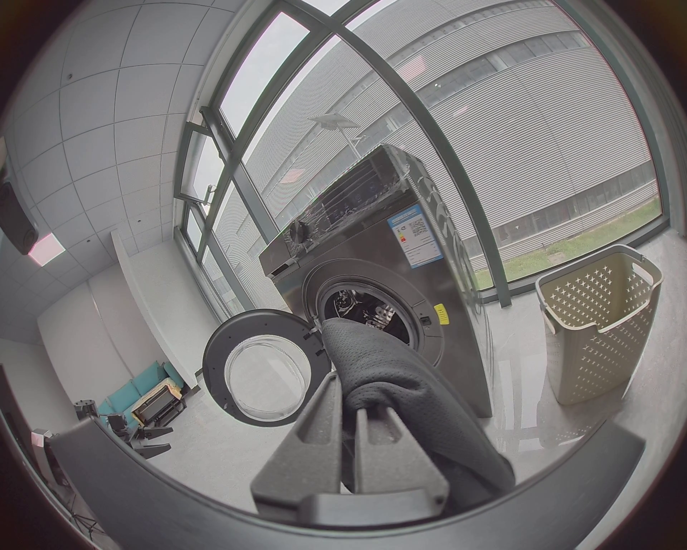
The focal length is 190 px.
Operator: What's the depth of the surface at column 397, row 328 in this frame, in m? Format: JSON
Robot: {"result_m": 0.63}
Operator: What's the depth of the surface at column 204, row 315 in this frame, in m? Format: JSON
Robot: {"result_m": 3.23}
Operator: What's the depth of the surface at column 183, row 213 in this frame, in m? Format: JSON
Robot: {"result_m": 2.85}
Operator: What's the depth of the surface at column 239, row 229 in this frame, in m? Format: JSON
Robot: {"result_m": 2.06}
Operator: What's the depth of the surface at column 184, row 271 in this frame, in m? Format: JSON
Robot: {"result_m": 3.18}
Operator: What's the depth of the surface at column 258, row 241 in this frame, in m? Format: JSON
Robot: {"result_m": 1.92}
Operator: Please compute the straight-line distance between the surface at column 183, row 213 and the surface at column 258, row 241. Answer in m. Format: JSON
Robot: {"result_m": 2.57}
